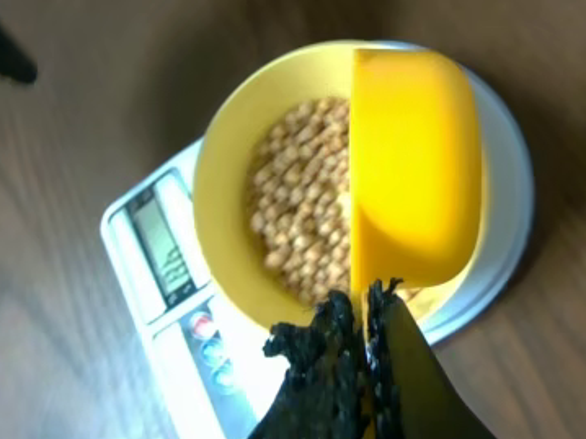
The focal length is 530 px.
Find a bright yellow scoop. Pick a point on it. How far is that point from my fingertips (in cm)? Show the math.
Where the fingertips would meet: pixel (344, 348), depth ≈ 9.5 cm
Bright yellow scoop: pixel (413, 116), depth ≈ 12.3 cm
Ahead = object depth - fingertip depth = 12.3 - 9.5 = 2.8 cm
Right of the fingertips ≈ 1.6 cm
Down from the fingertips ≈ -4.3 cm
Total distance = √(ahead² + right² + down²) = √(2.8² + 1.6² + (-4.3)²) = 5.4 cm
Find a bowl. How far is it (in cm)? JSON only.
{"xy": [306, 75], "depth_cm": 22.3}
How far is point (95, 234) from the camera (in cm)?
32.0
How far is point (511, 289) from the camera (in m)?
0.26
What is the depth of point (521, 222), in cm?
23.5
